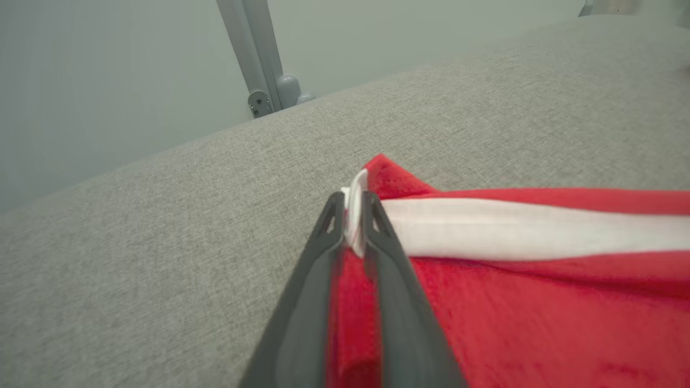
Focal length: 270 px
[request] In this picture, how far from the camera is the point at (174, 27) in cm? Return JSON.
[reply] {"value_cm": 32.8}
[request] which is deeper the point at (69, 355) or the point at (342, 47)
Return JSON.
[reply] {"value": "point at (342, 47)"}
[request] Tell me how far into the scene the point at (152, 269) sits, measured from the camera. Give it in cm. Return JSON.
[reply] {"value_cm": 9.3}
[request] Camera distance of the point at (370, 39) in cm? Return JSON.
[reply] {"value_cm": 48.8}
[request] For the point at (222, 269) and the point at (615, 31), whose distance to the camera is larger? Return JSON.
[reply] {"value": "point at (615, 31)"}
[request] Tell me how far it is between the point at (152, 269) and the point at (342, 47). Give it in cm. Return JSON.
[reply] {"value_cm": 47.7}
